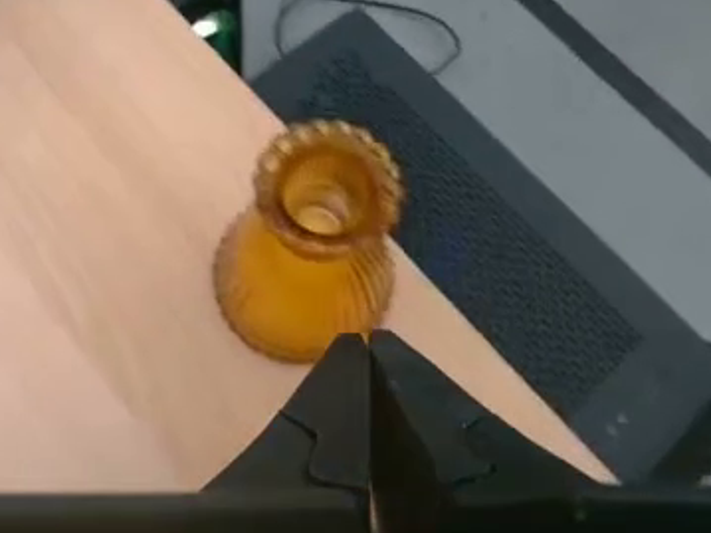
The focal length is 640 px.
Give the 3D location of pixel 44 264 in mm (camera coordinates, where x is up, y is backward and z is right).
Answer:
(1, -239, -121)

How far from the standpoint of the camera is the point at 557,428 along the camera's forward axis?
25.0 centimetres

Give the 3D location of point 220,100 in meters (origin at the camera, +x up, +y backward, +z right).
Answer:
(0.071, -0.268, -0.058)

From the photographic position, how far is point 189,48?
272 mm

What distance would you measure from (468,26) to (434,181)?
100.4 cm

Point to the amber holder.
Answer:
(309, 266)

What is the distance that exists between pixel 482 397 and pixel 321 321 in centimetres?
7.2

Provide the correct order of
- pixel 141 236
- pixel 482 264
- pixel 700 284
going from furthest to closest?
pixel 700 284, pixel 482 264, pixel 141 236

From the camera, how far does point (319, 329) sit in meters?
0.226

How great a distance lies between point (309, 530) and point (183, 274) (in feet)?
0.728

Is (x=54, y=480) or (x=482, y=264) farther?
(x=482, y=264)

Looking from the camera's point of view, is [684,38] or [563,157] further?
[684,38]

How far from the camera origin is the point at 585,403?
57.9cm

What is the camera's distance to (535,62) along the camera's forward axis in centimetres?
148.3

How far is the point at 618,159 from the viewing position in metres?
1.437

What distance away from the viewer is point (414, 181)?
0.618 metres

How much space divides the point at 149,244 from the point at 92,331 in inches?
1.56

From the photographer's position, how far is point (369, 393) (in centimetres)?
8.2
